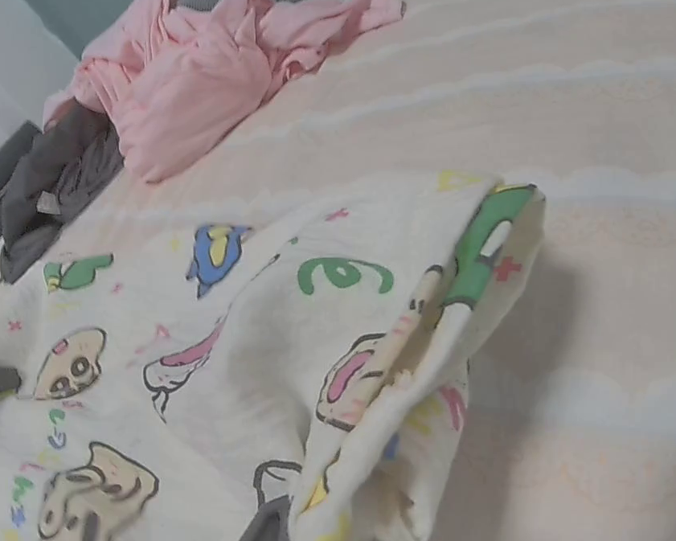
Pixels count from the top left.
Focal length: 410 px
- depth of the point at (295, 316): 10.2 centimetres
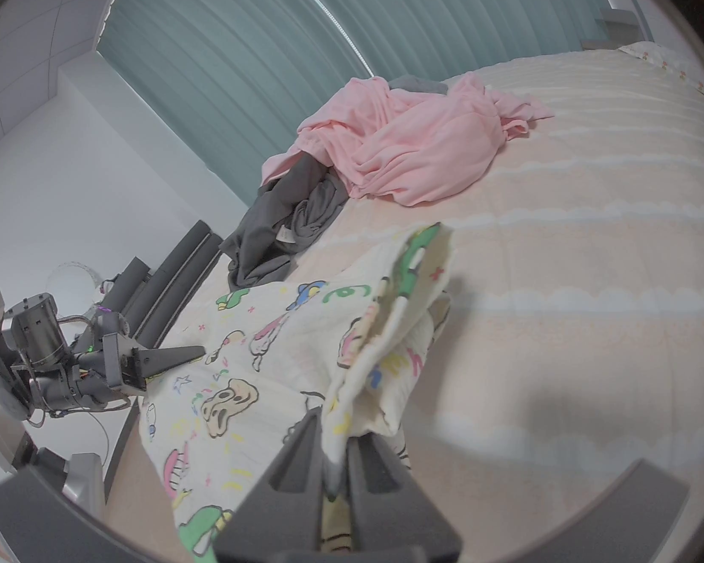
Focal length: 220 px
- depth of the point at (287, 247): 29.6 centimetres
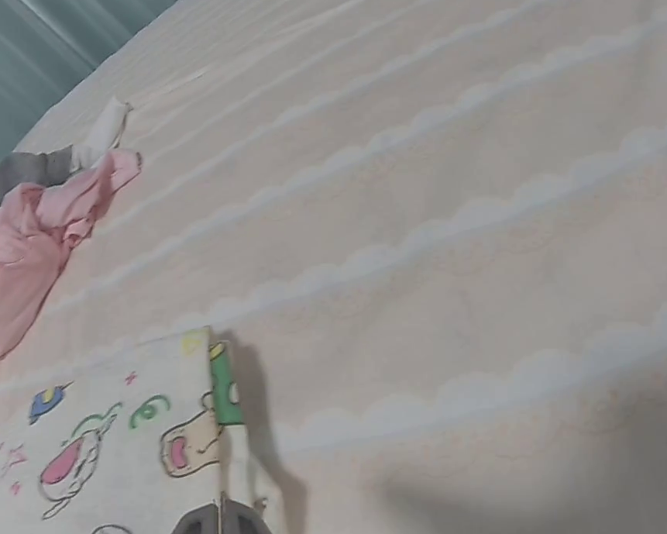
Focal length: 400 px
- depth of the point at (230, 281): 23.3 centimetres
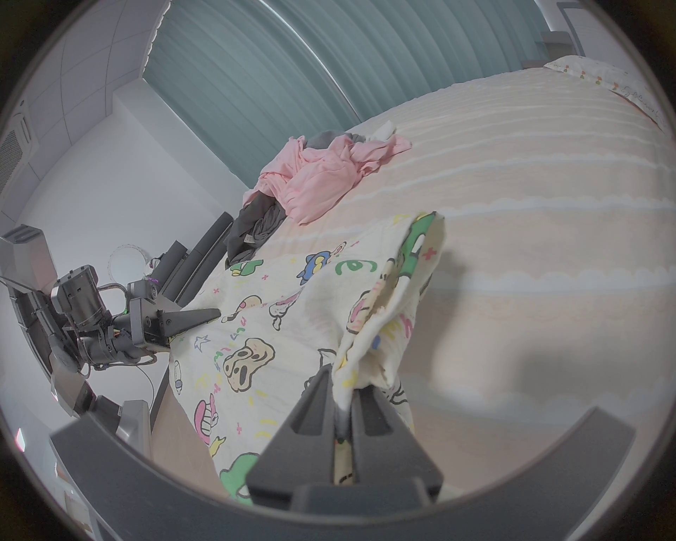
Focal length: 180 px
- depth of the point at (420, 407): 8.1 centimetres
